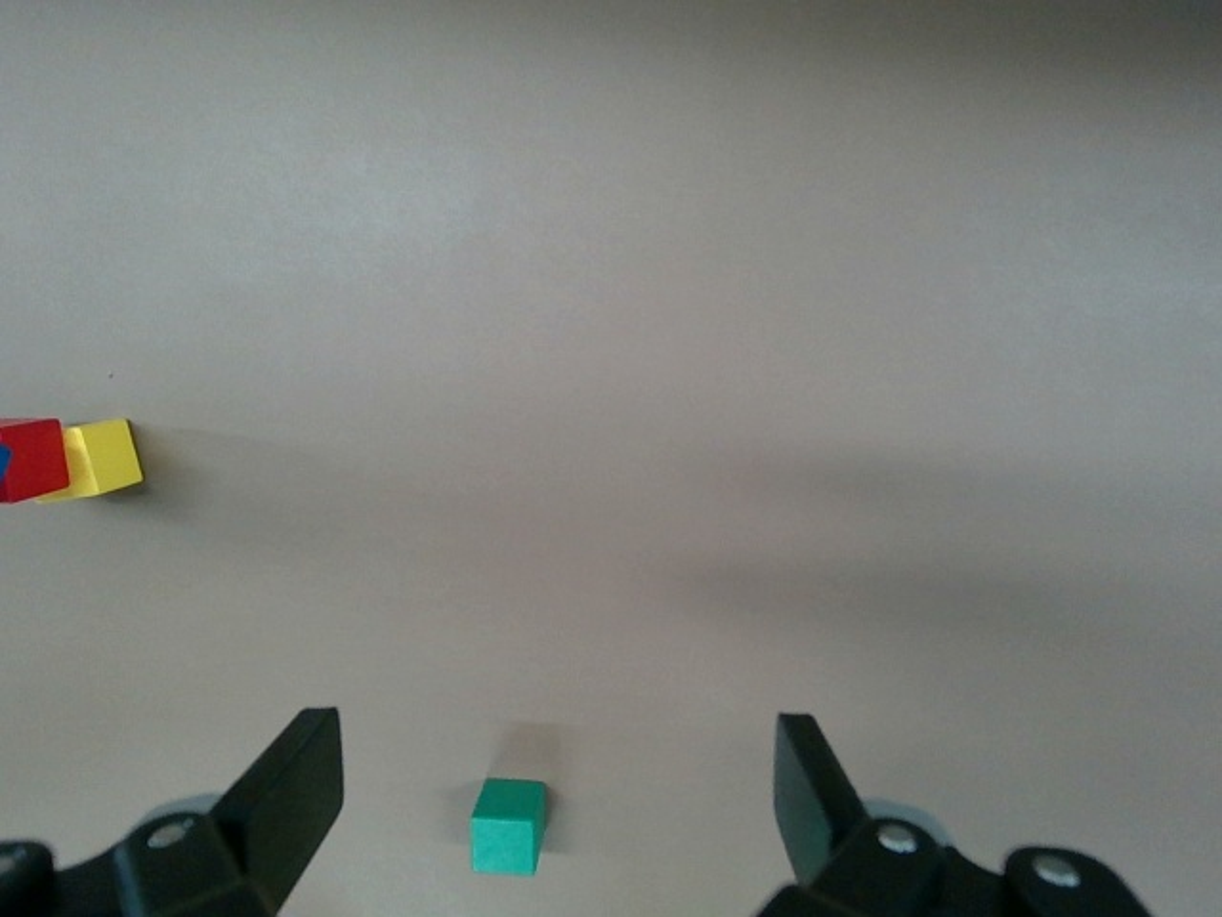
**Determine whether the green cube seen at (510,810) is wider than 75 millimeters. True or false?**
False.

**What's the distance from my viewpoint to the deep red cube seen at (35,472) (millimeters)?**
Roughly 491 millimeters.

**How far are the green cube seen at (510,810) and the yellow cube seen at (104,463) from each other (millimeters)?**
Roughly 397 millimeters.

